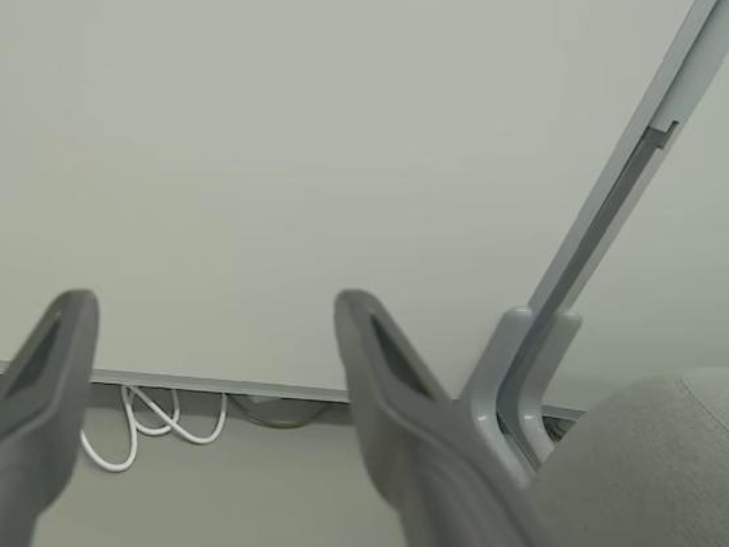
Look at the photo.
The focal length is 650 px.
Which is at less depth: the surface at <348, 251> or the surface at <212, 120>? Going with the surface at <212, 120>.
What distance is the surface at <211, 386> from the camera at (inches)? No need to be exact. I'd say 31 in.
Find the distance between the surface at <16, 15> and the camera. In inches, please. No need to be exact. The surface at <16, 15> sits about 20 in away.
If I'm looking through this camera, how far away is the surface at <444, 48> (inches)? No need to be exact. That's 26 in.
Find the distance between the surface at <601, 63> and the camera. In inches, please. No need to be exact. Maybe 28 in.
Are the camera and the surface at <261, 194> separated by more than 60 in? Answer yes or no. no
